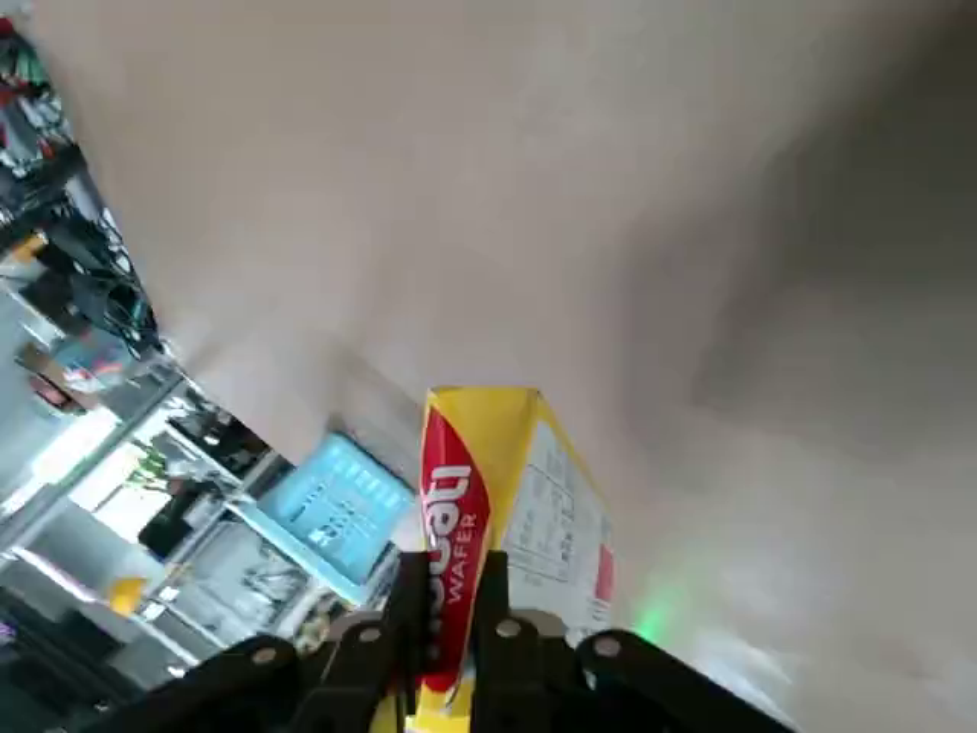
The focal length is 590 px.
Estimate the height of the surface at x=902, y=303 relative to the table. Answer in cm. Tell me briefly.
Relative to the table, the height of the surface at x=902, y=303 is 0.0 cm.
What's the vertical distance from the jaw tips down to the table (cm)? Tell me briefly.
The fingertips are 17.4 cm off the table.
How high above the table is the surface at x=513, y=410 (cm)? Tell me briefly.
Measured up from the table, the surface at x=513, y=410 is at 12.9 cm.
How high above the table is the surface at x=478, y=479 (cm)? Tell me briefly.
Measured up from the table, the surface at x=478, y=479 is at 15.3 cm.
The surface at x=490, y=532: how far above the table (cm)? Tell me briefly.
Relative to the table, the height of the surface at x=490, y=532 is 16.3 cm.
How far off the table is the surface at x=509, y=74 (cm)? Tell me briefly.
Relative to the table, the height of the surface at x=509, y=74 is 0.0 cm.
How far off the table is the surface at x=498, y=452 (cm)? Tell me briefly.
Measured up from the table, the surface at x=498, y=452 is at 14.4 cm.
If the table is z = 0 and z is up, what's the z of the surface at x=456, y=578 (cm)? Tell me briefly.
Relative to the table, the height of the surface at x=456, y=578 is 17.7 cm.
